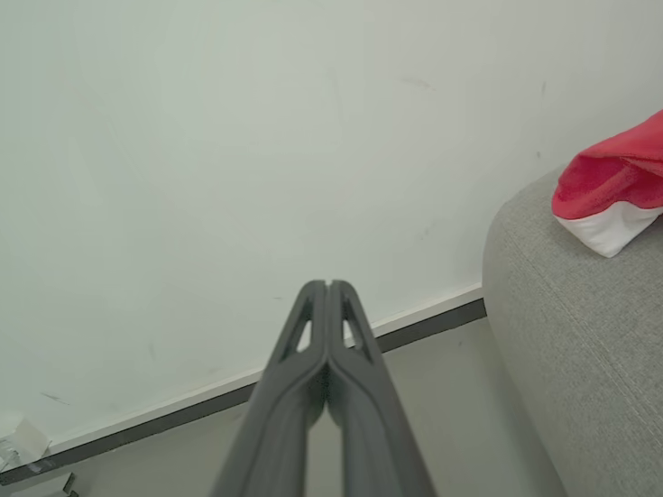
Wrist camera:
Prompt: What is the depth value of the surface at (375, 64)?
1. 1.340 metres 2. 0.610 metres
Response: 2.

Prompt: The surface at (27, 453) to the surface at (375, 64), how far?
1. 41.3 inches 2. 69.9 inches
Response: 1.

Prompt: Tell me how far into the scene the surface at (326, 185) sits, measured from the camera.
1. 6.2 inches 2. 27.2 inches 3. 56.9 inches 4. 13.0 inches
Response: 2.

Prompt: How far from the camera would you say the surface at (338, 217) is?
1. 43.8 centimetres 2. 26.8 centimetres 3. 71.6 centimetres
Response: 3.

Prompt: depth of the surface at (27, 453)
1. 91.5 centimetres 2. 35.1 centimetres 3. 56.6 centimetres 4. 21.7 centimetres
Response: 1.

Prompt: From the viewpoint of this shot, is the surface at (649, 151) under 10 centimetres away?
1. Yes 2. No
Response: 2.

